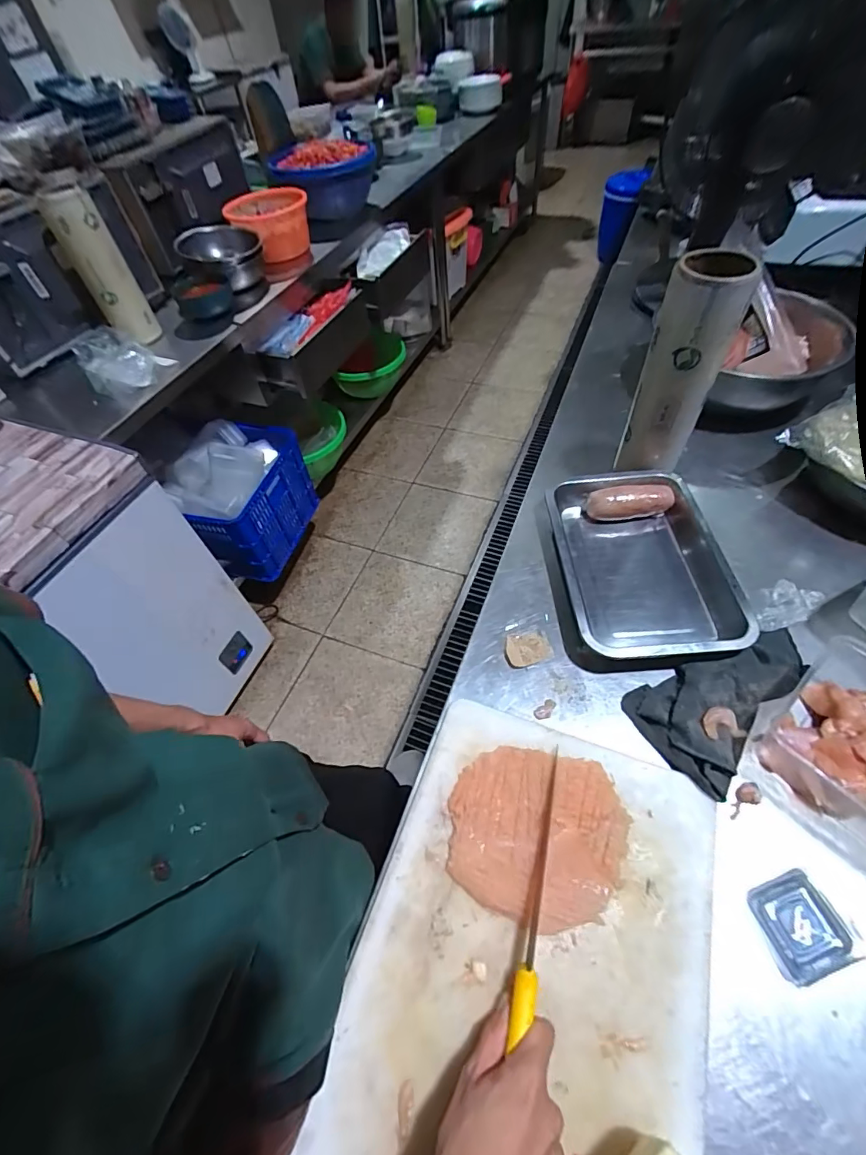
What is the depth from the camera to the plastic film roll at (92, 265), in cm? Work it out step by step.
Edge pixels: (55, 188), (151, 346)
Physical span across the line of sight ≈ 42.9 cm
Span in pixels = √((151 − 55)² + (346 − 188)²) = 185 px
Focal length ≈ 460 px
Distance = focal length × physical span / span in pixels = 460 × 42.9 / 185 = 106.7 cm
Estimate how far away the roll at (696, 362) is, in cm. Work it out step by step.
Edge pixels: (723, 248), (642, 471)
Physical span across the line of sight ≈ 33.7 cm
Span in pixels = √((723 − 642)² + (471 − 248)²) = 237 px
Distance = focal length × physical span / span in pixels = 460 × 33.7 / 237 = 65.4 cm
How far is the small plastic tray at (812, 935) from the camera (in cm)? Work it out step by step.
Edge pixels: (778, 876), (830, 975)
Physical span across the line of sight ≈ 10.1 cm
Span in pixels = √((830 − 778)² + (975 − 876)²) = 112 px
Distance = focal length × physical span / span in pixels = 460 × 10.1 / 112 = 41.5 cm
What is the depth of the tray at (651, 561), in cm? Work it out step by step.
Edge pixels: (546, 495), (755, 640)
Physical span across the line of sight ≈ 36.1 cm
Span in pixels = √((755 − 546)² + (640 − 495)²) = 254 px
Distance = focal length × physical span / span in pixels = 460 × 36.1 / 254 = 65.4 cm
